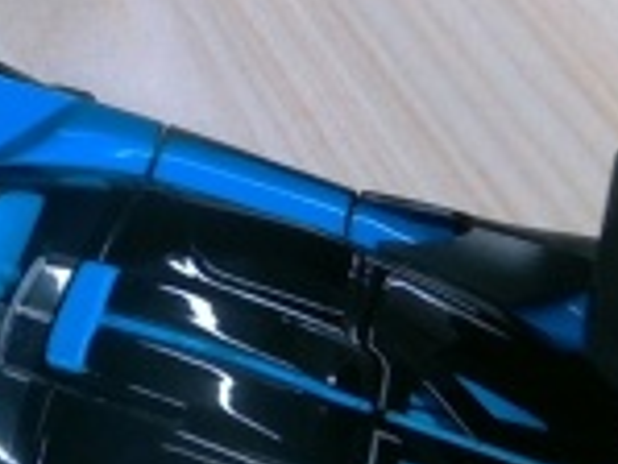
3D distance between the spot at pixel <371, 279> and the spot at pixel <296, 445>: 2.2 centimeters
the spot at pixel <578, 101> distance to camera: 15.7 centimeters
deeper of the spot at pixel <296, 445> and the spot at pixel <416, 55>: The spot at pixel <416, 55>
